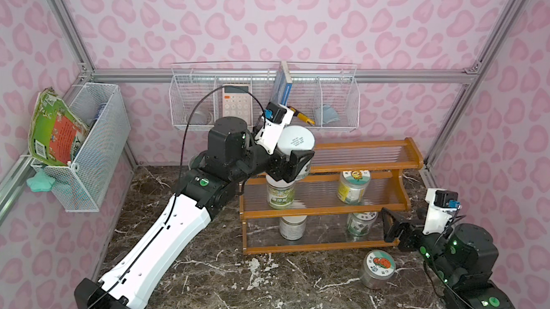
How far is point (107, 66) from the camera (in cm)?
96.7
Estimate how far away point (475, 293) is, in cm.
51.3
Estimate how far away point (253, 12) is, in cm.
85.9
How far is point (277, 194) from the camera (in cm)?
85.1
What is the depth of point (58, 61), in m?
0.839
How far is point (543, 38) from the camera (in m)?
0.760
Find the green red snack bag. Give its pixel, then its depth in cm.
(56, 135), 75.5 cm
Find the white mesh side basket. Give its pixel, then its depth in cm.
(82, 185), 74.2 cm
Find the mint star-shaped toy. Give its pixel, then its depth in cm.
(41, 181), 63.9 cm
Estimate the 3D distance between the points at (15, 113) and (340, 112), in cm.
88.9
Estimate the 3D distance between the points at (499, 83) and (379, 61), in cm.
34.9
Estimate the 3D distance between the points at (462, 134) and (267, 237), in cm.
76.2
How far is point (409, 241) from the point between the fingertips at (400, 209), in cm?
10.7
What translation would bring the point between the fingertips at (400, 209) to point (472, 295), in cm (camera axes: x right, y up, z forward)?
2.5, -12.7, -20.9
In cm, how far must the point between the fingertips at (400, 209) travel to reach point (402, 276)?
31.8
